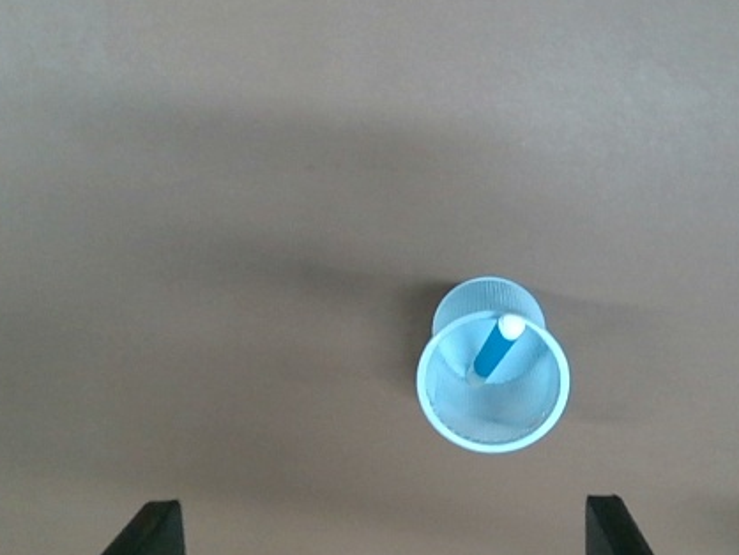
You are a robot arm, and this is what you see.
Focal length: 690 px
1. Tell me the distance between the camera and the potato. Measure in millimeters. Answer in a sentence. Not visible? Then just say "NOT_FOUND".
NOT_FOUND
2. Locate the blue marker with one point. Not visible? Then just say "NOT_FOUND".
(495, 345)
3. In this picture, how far from the camera is the surface at (586, 32) (millimeters)? Tell me briefly.
Depth: 436 millimeters.
4. Report the depth value at the surface at (559, 197). Measure in millimeters. Tell me briefly.
464 millimeters from the camera.
